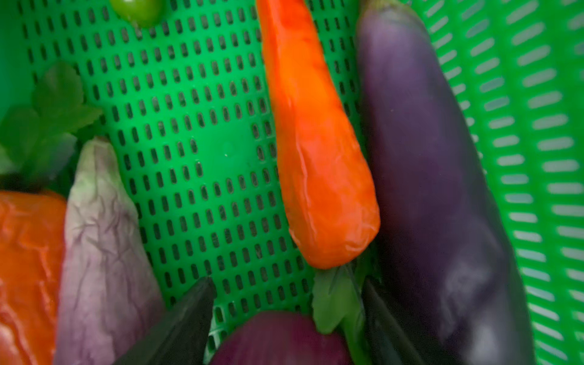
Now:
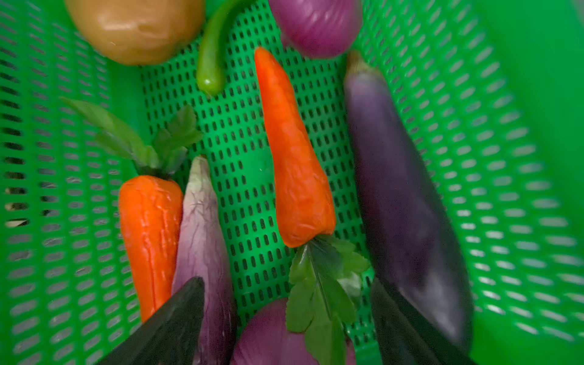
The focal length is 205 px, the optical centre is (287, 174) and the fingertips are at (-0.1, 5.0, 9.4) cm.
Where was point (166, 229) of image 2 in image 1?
[49, 279]
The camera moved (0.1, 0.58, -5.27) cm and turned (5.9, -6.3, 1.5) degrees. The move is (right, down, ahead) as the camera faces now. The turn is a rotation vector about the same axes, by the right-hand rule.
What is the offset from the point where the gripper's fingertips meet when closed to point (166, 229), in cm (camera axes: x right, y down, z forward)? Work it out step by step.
Same point in image 1: (49, 279)
Lens distortion: small
Without the rotation = (49, 279) rotated by (-5.9, 6.3, -1.5) degrees = (88, 299)
Disparity in x = 88 - 166 = -78 px
Pixels from centre = 88 - 287 = -199 px
Depth = (focal length × move right - pixels from centre × move ahead) / disparity = (205 × 0.1 - (-199) × (-5.27)) / (-78) = (20.5 - 1048.73) / (-78) = -1028.23 / (-78) = 13.2 cm
Right of the camera ≈ -7.8 cm
Down from the camera ≈ 3.3 cm
From the fingertips = (right, down, depth) - fingertips = (-7.8, 3.3, 13.2) - (-0.1, 5.0, 9.4) = (-7.7, -1.7, 3.8) cm
Is that point where the fingertips would close? no
